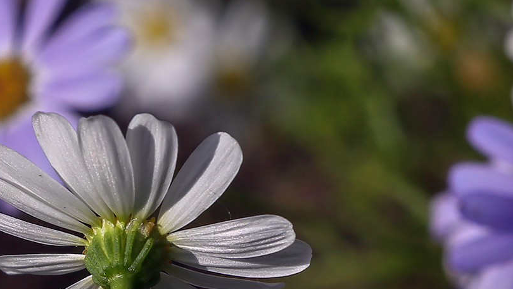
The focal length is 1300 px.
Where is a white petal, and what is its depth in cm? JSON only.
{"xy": [253, 264], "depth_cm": 10.3}
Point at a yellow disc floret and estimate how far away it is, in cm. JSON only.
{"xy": [0, 90], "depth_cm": 14.5}
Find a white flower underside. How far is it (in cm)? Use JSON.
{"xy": [141, 197], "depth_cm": 10.4}
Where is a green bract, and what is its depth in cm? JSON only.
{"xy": [126, 253], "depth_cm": 10.2}
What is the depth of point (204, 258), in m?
0.10
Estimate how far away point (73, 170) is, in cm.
10.2
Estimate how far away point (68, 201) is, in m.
0.10
